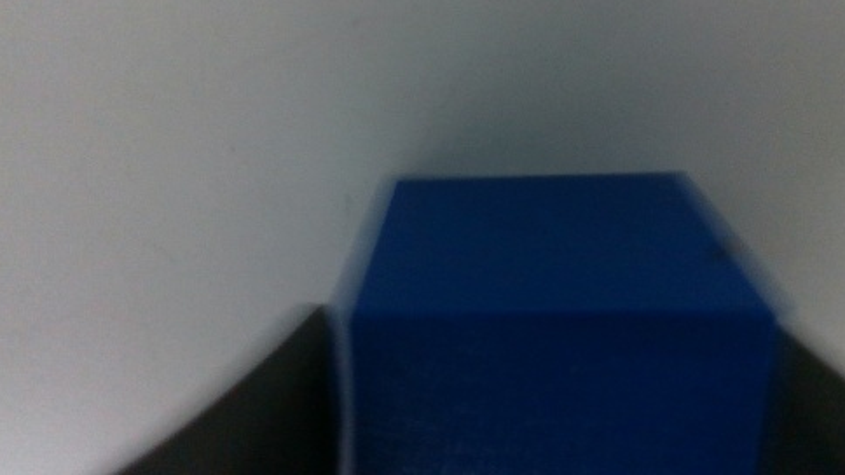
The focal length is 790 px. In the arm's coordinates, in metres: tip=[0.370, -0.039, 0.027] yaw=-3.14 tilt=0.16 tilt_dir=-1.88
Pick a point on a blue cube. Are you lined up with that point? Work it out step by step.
Blue cube: at (559, 318)
Spot straight below the gripper: (526, 377)
Offset right in the picture ≈ 0.002 m
Offset up in the picture ≈ 0.019 m
Picture right, in the arm's axes = (cos(yaw), sin(yaw)) = (cos(-3.14), sin(-3.14)) = (-1.000, -0.002)
Picture up, in the arm's axes = (-sin(yaw), cos(yaw)) = (0.002, -1.000)
Move = offset right × picture right + offset up × picture up = 0.002 × (-1.000, -0.002) + 0.019 × (0.002, -1.000) = (-0.002, -0.019) m
Target = tip + move = (0.370, -0.039) + (-0.002, -0.019) = (0.368, -0.058) m
Distance to move = √((-0.002)² + (-0.019)²) = 0.019 m
Lined up (within 0.02 m)? 0.019 < 0.02, so yes
